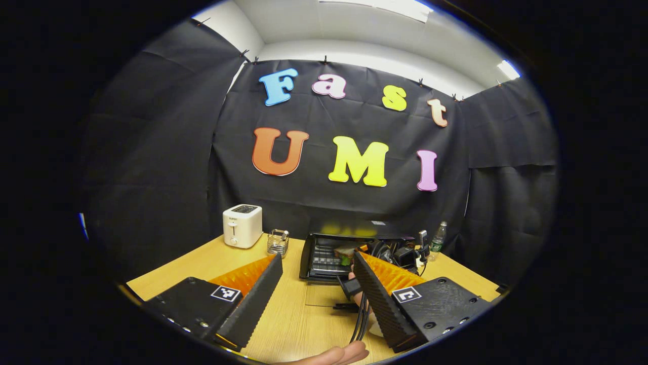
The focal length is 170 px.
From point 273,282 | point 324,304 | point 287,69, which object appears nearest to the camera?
point 273,282

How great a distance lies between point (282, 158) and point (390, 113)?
736 mm

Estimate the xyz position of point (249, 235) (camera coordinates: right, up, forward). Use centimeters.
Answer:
(-27.5, -21.5, 54.8)

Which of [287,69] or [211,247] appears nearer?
[211,247]

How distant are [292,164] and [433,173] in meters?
0.85

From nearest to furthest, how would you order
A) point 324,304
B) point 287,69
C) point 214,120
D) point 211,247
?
point 324,304 → point 211,247 → point 214,120 → point 287,69

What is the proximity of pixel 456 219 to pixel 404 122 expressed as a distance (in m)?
0.80

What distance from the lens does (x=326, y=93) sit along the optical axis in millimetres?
870

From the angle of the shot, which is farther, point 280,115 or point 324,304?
point 280,115

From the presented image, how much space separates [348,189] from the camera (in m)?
0.88

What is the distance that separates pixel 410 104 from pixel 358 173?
67.0cm

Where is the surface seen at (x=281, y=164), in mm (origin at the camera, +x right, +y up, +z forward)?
(-218, 131, 852)

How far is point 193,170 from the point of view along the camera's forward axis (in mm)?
649

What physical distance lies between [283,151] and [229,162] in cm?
32.6

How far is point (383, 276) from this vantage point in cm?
9.4

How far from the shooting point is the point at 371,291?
89 mm

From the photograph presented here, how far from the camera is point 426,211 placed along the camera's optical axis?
0.84 metres

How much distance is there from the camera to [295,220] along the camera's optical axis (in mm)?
838

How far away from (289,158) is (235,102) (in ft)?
1.89

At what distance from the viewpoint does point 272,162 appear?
846 mm

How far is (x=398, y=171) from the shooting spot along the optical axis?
87.3 cm

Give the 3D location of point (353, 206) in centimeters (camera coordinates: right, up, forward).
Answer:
(17.0, -12.5, 86.5)
